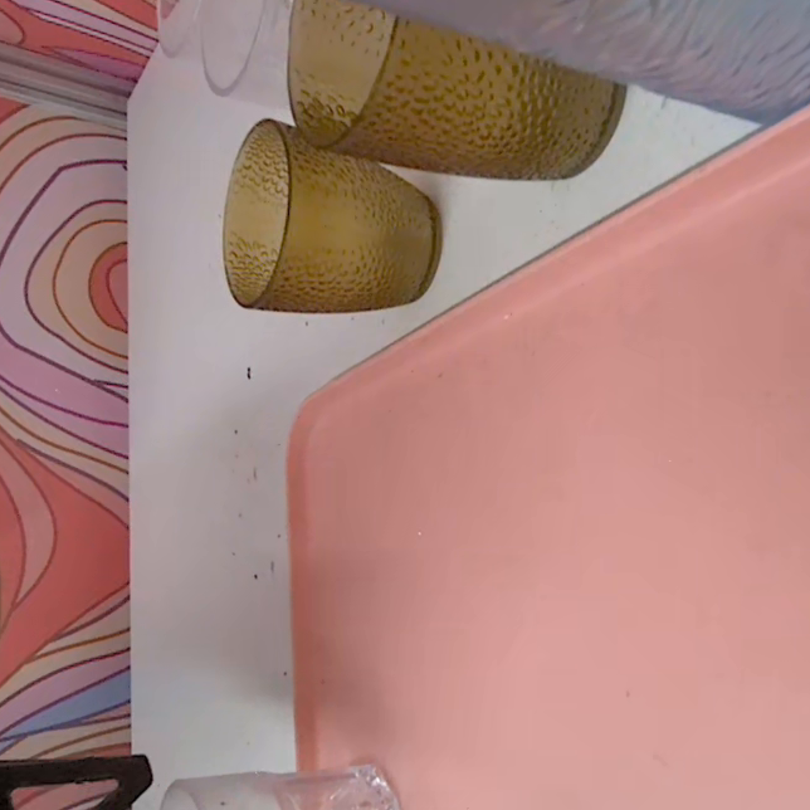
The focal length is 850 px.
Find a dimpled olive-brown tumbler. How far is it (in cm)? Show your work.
Position in the image: (331, 229)
Edge pixels: (225, 212), (439, 229)
Size in the image = sqrt((439 - 225)**2 + (229 - 212)**2) = 215 px
Physical size ~ 9.4 cm
Distance from the camera = focal length * physical size / size in the image = 850 * 9.4 / 215 = 37.2 cm
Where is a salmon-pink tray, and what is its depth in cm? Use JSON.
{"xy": [708, 633], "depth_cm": 25.8}
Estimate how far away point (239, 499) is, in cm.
57.8
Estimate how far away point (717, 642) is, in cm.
25.6
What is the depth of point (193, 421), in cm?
66.0
